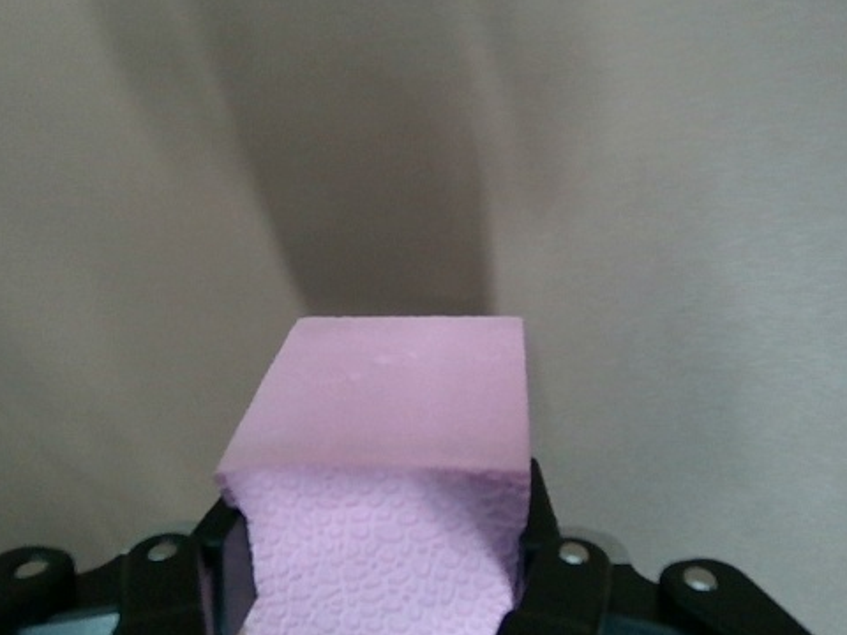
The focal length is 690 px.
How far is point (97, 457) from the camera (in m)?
0.291
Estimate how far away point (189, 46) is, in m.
0.213
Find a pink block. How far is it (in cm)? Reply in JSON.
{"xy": [373, 466], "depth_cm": 11.9}
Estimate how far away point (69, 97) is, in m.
0.229
